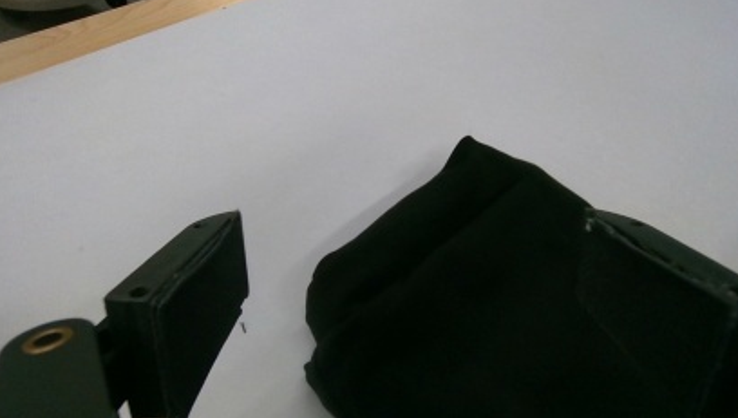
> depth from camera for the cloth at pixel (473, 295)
0.164 metres
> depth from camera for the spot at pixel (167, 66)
0.264 metres
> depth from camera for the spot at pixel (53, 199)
0.199 metres
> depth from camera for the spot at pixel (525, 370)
0.152 metres
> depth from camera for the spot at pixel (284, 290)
0.174 metres
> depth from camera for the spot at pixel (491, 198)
0.183 metres
